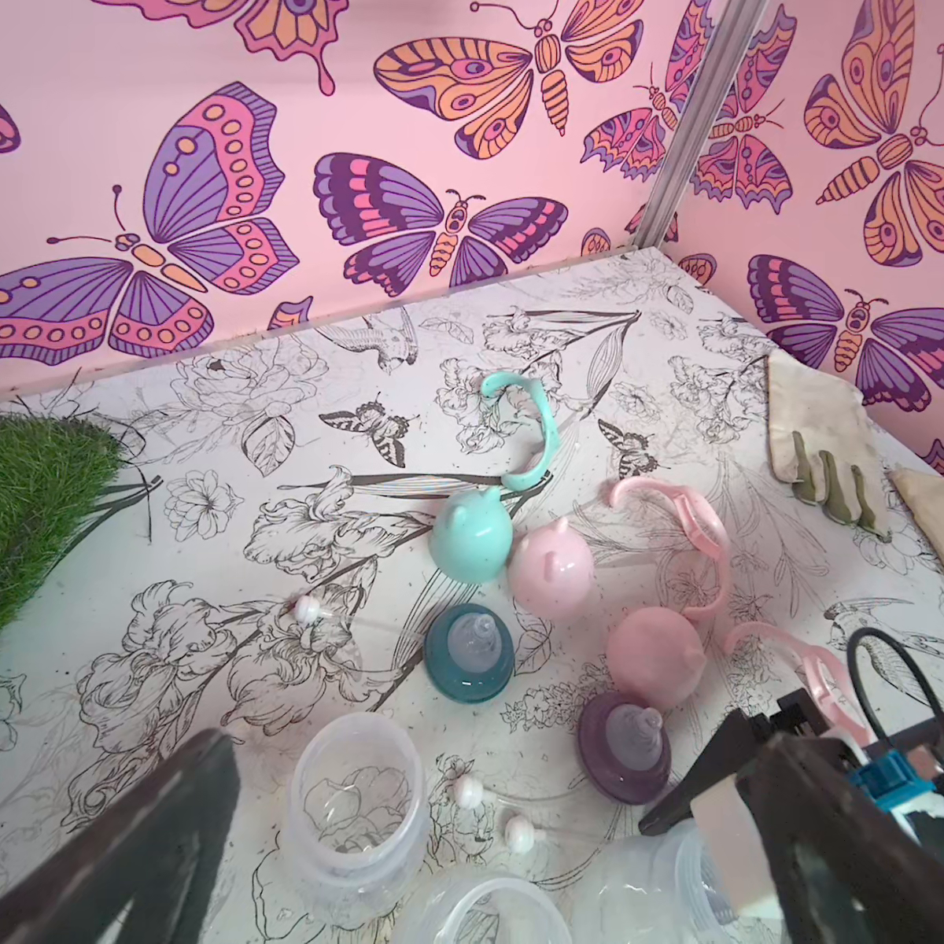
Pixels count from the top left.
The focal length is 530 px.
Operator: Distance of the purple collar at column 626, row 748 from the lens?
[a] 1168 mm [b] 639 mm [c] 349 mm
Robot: c
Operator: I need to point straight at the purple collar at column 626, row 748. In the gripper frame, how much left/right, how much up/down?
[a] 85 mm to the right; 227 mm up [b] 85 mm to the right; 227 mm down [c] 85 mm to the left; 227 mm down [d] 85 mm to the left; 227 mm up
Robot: b
